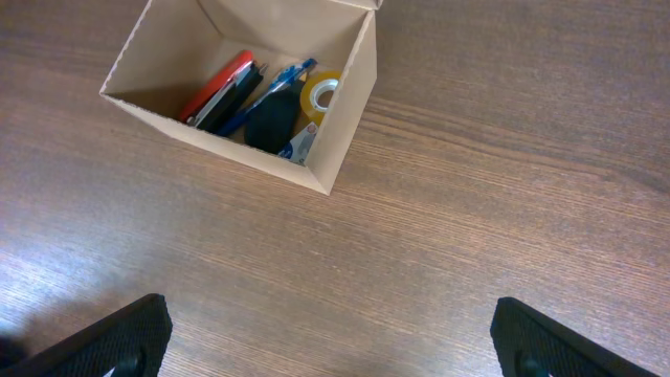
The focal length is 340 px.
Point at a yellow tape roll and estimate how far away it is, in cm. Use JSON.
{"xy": [321, 84], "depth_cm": 34.1}
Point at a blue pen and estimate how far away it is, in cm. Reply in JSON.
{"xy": [291, 73], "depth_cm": 35.5}
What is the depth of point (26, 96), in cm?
41.8
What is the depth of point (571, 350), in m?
0.065
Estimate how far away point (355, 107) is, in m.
0.312
